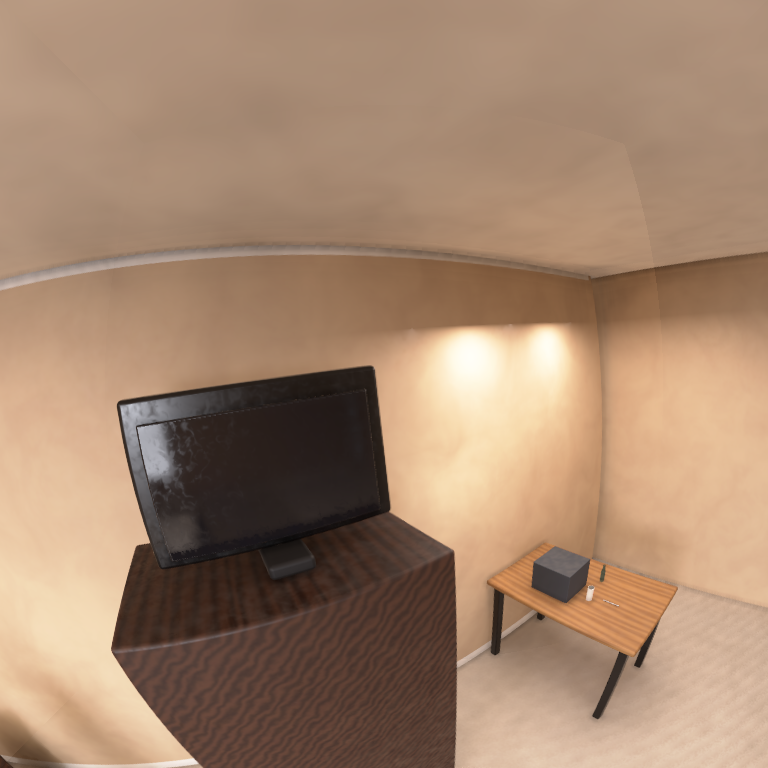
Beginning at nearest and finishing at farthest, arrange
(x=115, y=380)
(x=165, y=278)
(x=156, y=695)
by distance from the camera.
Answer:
(x=156, y=695) < (x=115, y=380) < (x=165, y=278)

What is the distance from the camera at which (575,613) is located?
5.287ft

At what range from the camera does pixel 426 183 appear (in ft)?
3.392

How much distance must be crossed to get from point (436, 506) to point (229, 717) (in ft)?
5.014

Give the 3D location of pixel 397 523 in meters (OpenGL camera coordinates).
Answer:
(0.047, -0.482, -1.165)

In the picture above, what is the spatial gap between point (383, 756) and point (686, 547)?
3118 mm

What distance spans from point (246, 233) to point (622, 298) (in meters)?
3.082

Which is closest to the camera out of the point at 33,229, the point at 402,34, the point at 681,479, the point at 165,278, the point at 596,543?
the point at 402,34

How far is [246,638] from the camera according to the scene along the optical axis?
64.8 cm

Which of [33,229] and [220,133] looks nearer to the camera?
[220,133]

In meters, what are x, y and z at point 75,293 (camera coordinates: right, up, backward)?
(-1.262, 0.370, -1.034)

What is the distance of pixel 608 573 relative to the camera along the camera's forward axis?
1.879 meters

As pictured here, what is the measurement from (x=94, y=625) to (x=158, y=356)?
4.458ft

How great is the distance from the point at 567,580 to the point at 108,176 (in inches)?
107.70

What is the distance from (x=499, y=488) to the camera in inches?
86.08

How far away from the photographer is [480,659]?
2.159m

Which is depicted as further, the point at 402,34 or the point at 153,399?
the point at 153,399

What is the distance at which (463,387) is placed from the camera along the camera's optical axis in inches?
78.87

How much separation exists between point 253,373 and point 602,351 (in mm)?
3068

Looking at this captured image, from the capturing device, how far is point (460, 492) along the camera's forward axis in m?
2.015

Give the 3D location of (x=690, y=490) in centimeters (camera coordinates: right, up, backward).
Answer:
(270.8, -94.1, -221.5)

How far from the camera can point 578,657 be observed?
1.890 meters
